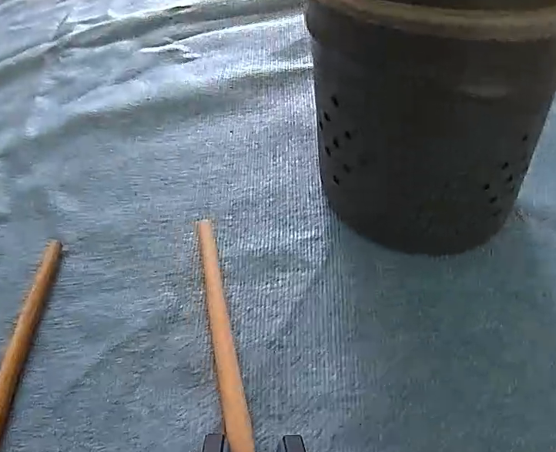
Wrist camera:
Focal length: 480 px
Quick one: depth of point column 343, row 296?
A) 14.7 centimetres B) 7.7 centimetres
A
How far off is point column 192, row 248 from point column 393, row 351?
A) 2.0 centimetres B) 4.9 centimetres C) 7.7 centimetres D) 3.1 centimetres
C
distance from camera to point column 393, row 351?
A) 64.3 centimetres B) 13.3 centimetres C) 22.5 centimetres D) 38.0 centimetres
B
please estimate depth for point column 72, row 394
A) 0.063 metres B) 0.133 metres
B
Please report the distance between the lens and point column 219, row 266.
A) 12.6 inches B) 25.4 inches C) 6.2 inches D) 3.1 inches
C
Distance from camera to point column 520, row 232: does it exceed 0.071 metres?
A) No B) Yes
B
